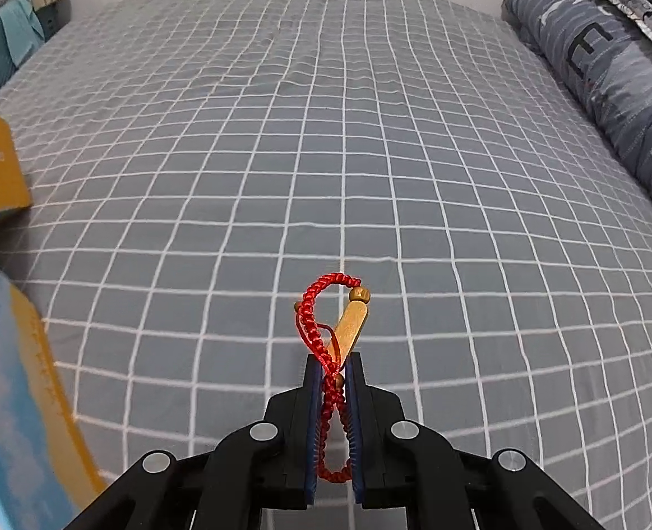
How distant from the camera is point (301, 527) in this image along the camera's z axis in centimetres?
16.4

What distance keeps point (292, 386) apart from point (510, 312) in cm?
18.9

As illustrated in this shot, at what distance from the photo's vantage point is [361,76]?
512mm

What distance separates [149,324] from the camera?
0.760 ft

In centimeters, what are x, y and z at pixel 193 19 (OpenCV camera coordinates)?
(-31.8, -59.5, 63.0)

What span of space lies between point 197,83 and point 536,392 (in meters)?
0.594

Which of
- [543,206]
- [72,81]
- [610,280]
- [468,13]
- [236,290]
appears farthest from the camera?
[468,13]

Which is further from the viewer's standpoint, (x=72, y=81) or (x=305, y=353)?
(x=72, y=81)

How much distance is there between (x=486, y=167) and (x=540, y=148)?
0.526 feet

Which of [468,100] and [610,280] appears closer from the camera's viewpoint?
[610,280]

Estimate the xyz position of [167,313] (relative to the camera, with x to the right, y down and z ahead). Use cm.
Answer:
(-12.0, 3.5, 23.9)

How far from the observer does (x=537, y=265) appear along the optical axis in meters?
0.297

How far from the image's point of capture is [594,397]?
21.7 cm

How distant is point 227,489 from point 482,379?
219 millimetres

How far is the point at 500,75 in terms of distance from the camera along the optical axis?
0.600m

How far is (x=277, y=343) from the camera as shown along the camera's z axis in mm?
233

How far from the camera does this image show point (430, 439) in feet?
0.230
